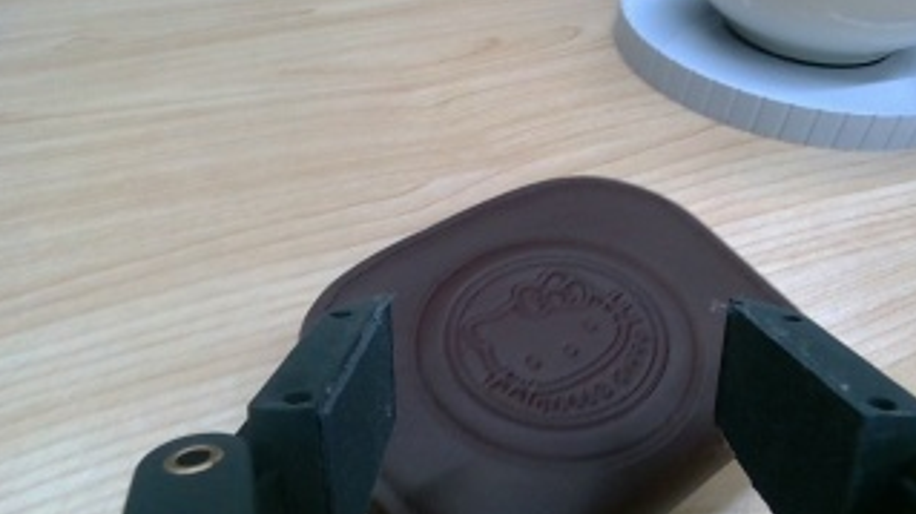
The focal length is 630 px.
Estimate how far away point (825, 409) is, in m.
0.07
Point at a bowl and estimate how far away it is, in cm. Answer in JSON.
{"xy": [834, 12], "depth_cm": 22.3}
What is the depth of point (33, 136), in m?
0.23
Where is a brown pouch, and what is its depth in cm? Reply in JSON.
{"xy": [561, 288], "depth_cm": 14.6}
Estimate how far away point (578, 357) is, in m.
0.13
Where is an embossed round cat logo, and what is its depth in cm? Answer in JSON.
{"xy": [552, 325], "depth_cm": 13.9}
